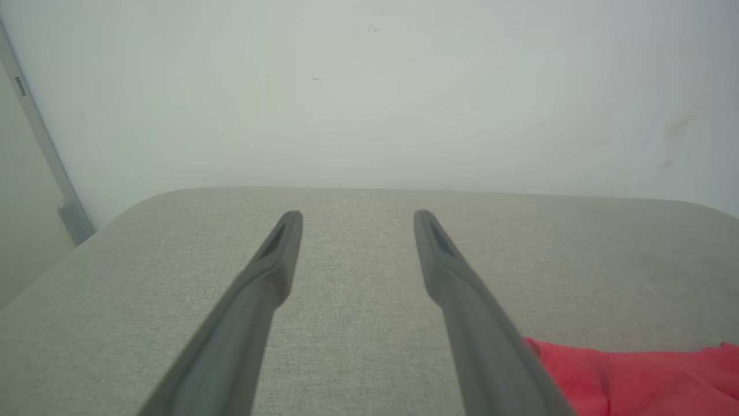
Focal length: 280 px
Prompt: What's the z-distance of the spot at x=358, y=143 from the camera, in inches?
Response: From where the picture was taken, the spot at x=358, y=143 is about 24.6 inches away.

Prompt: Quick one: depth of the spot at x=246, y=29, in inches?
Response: The estimated depth of the spot at x=246, y=29 from the camera is 20.7 inches.

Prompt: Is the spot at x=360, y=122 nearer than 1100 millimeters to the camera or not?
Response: yes

